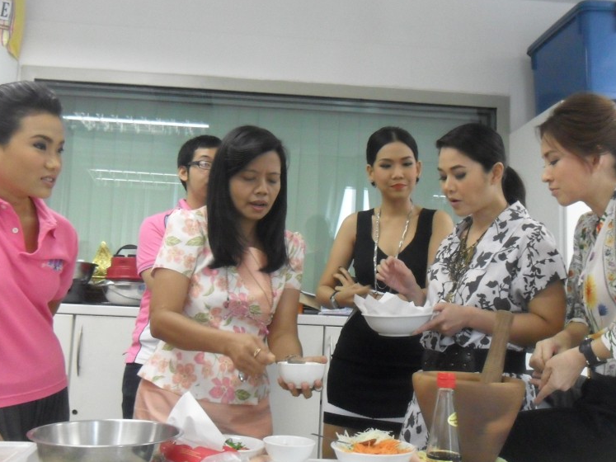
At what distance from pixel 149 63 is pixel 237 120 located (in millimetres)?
490

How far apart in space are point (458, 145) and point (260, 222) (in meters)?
0.59

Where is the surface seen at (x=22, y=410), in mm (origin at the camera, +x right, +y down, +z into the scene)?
(-636, 400, 1488)

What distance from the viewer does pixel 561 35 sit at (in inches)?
114

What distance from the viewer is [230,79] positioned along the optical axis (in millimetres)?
3160

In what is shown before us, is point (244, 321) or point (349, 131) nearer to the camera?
point (244, 321)

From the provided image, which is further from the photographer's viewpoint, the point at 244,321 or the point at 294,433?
the point at 294,433

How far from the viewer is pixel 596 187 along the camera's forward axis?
1.49 metres

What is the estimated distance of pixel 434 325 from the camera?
1594 mm

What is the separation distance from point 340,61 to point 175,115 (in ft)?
2.76

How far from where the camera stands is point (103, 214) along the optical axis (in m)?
3.17

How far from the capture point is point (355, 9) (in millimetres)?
3257

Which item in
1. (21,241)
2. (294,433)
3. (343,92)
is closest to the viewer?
(21,241)

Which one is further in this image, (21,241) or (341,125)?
(341,125)

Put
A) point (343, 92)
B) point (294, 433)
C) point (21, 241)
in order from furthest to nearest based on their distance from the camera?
point (343, 92), point (294, 433), point (21, 241)

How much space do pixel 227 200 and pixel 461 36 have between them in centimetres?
209

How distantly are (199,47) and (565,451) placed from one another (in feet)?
8.23

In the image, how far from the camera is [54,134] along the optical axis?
1589 millimetres

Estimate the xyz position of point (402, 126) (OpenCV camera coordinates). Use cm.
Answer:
(47, -52, 331)

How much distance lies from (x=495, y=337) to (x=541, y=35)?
8.20ft

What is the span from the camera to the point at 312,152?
3.29 metres

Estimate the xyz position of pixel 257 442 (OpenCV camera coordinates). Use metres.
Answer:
(-0.10, 0.41, 1.30)

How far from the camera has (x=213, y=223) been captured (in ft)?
5.37
